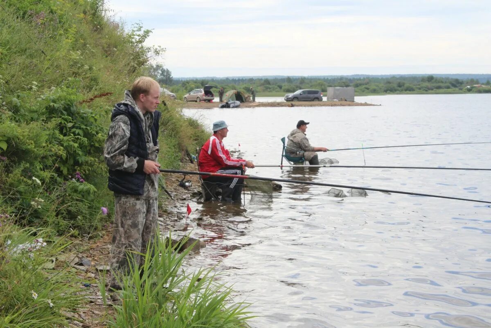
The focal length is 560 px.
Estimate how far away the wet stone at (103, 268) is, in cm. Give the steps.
Edges: (95, 268), (110, 267)
True size ≈ 15.2 cm
Apparent size = √((110 − 95)² + (268 − 267)²) = 15 px
Distance = focal length × true size ÷ apparent size = 560 × 15.2 ÷ 15 = 567.5 cm
